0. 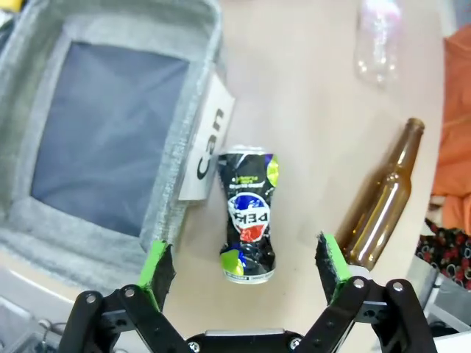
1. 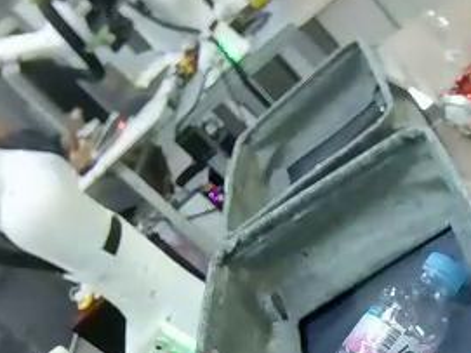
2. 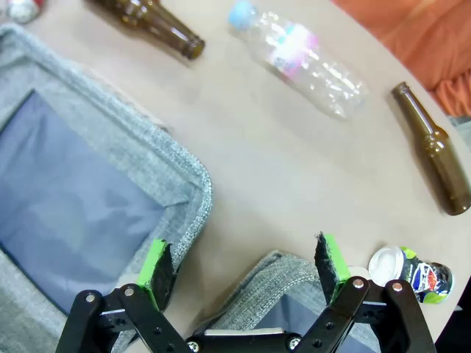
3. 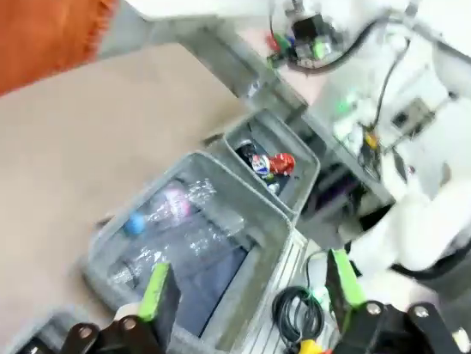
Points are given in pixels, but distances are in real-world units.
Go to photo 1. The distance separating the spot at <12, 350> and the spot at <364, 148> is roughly 3354 mm.
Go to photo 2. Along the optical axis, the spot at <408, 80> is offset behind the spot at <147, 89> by 58 mm.
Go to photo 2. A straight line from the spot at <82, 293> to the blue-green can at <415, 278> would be 316 mm long.
